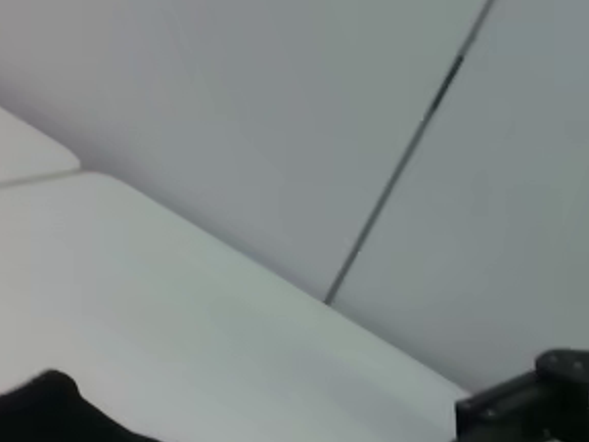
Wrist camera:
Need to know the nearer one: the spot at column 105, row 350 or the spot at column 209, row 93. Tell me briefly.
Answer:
The spot at column 105, row 350, by the look of it.
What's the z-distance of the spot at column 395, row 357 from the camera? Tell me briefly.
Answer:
Looks like 33.9 inches.
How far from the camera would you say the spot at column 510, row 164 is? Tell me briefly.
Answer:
33.4 inches, roughly.
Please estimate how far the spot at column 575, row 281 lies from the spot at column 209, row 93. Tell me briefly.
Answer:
approx 11.5 inches
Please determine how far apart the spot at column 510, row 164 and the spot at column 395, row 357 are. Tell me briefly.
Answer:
Best guess: 6.1 inches.
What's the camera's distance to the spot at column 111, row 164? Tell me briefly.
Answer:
36.4 inches, roughly.
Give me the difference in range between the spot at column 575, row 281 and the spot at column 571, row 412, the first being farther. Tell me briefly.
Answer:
Around 16.6 inches deeper.
